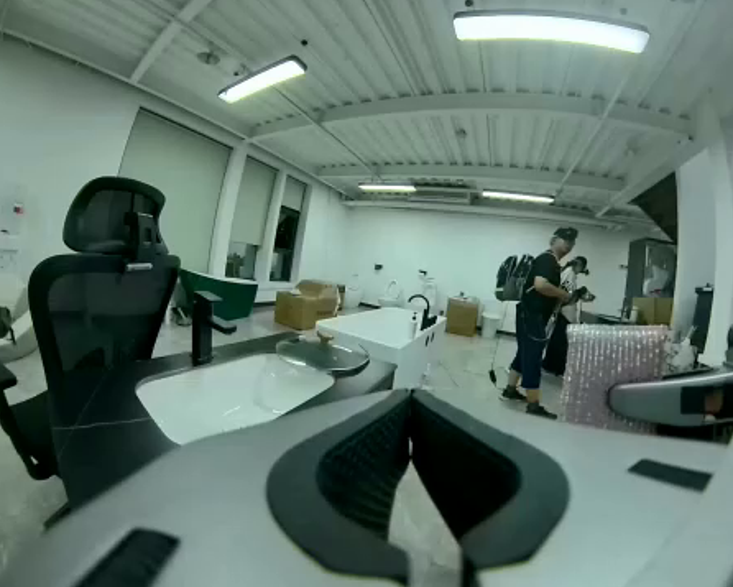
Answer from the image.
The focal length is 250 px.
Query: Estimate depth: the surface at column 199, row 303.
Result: 23.4 inches.
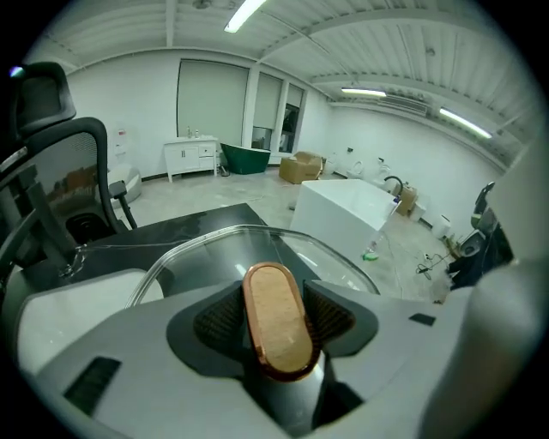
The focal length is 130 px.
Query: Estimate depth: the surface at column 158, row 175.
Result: 81.6 inches.
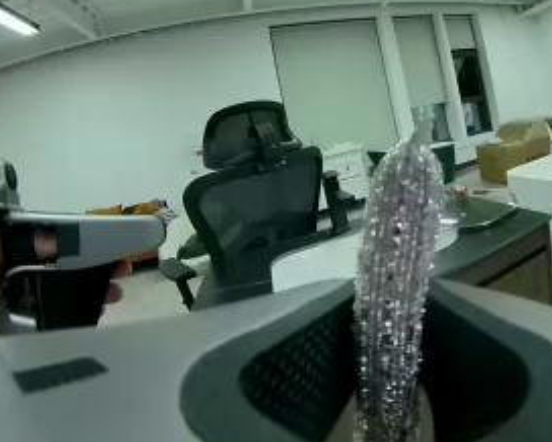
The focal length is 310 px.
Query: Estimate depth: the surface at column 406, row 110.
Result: 148.4 inches.
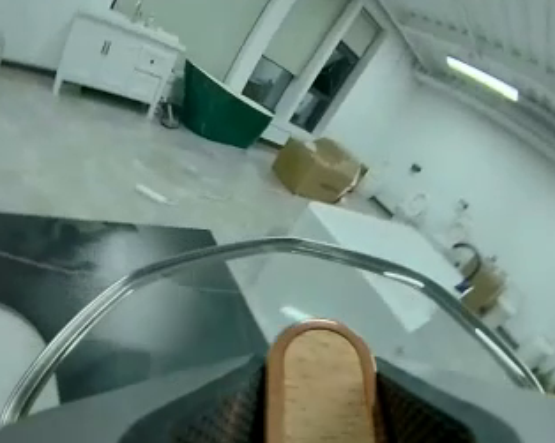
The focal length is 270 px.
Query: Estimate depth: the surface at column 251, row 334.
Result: 10.4 inches.
